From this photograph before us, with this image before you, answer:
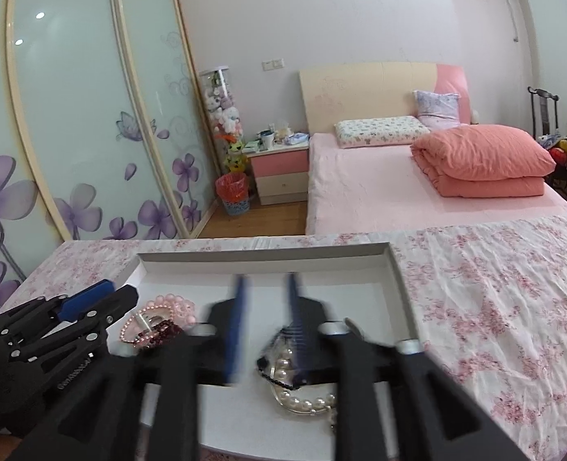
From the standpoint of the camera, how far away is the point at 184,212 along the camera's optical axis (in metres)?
1.698

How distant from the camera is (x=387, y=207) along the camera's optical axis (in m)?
0.938

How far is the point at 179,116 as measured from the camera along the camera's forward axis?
1.642 m

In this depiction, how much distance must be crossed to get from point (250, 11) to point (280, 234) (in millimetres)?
1840

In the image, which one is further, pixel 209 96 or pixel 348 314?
pixel 209 96

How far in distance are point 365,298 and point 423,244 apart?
4.75 inches

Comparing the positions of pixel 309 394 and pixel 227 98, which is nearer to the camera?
pixel 309 394

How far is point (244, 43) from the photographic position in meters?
1.650

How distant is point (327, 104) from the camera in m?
1.813

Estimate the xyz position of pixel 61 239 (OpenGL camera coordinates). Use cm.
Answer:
(-88.0, -5.3, -72.0)

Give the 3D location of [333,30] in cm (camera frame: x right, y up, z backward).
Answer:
(43.0, 157.7, -151.7)

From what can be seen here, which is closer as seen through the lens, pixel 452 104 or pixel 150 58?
pixel 150 58

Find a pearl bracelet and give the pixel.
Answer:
[303, 402]

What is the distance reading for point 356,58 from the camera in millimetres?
1627

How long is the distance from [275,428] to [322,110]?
6.719 feet

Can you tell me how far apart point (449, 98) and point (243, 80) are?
1.750 meters

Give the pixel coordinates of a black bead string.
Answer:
(264, 363)

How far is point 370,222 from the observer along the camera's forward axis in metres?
0.881

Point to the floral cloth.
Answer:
(492, 300)

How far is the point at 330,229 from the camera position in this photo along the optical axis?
0.892m
